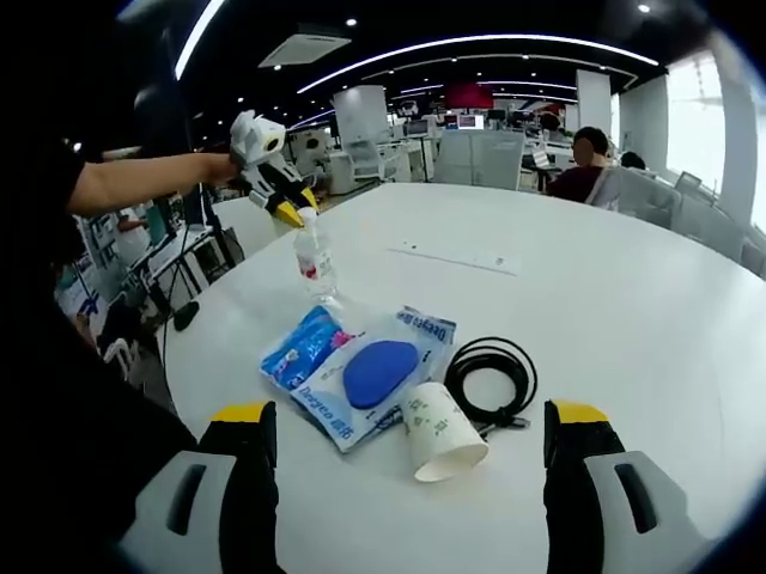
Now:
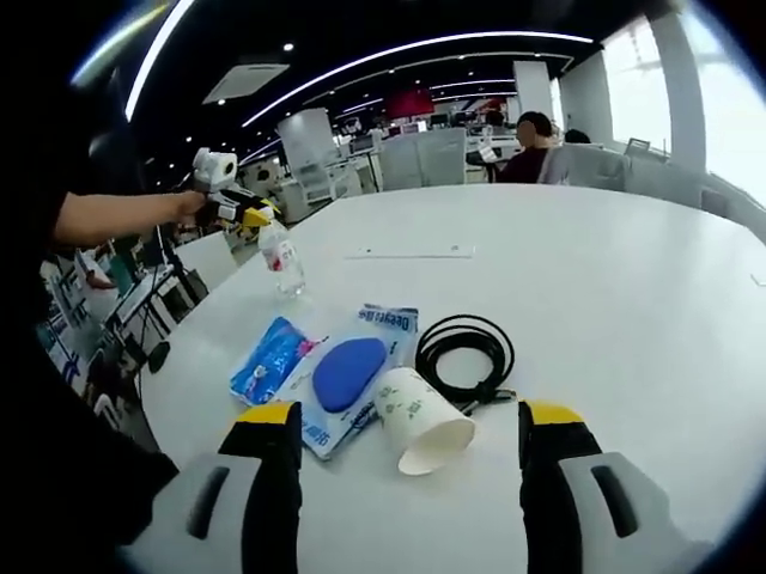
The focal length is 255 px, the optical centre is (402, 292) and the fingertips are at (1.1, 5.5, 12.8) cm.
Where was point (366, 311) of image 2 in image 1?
[405, 313]
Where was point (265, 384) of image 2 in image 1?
[295, 368]
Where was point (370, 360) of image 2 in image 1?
[402, 364]
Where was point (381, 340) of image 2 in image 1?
[415, 346]
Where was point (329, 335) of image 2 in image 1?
[365, 331]
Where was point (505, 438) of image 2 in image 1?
[514, 461]
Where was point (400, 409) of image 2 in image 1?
[427, 424]
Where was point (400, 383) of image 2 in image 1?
[430, 398]
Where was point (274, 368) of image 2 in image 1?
[306, 354]
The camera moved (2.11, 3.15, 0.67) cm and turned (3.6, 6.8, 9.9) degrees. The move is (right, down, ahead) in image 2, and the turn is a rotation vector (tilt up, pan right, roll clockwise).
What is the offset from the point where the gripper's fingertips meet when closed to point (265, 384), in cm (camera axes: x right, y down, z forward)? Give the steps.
Same point in image 1: (295, 368)
Lens distortion: too large to triangulate
Depth by eye ≈ 28.6 cm
Right of the camera ≈ -18.3 cm
Down from the camera ≈ 12.2 cm
From the fingertips = (right, down, depth) - fingertips = (-18.3, 12.2, 28.6) - (1.1, 5.5, 12.8) = (-19.4, 6.7, 15.8) cm
Is that point where the fingertips would close? no
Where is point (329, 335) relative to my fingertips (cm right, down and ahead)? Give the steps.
Same point in image 1: (365, 331)
Lens distortion: small
Without the rotation = (365, 331) rotated by (-3.6, -6.8, -9.9) degrees = (342, 357)
Shift in y = 357 - 335 = 22 px
Pixels from centre = 357 - 292 = 65 px
Depth = (focal length * move down - pixels from centre * move ahead) / shift = (255 * 3.15 - 65 * 0.67) / 22 = (803.25 - 43.55) / 22 = 759.7 / 22 = 34.5 cm
Right of the camera ≈ -10.3 cm
Down from the camera ≈ 6.1 cm
From the fingertips = (right, down, depth) - fingertips = (-10.3, 6.1, 34.5) - (1.1, 5.5, 12.8) = (-11.4, 0.6, 21.7) cm
Is that point where the fingertips would close? no
